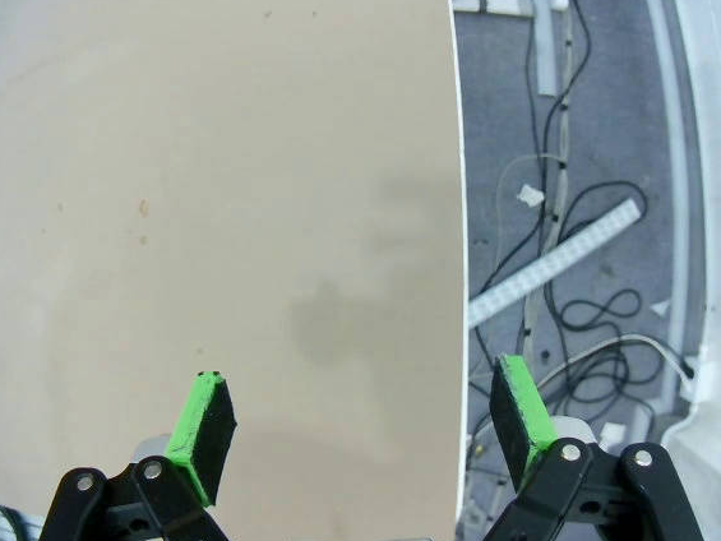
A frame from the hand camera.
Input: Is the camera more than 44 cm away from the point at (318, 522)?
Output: no
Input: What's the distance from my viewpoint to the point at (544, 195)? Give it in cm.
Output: 114.0 cm
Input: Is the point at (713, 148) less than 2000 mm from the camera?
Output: yes
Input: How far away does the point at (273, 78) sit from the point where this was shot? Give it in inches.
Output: 11.6 in
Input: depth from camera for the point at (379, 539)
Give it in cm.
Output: 33.2 cm
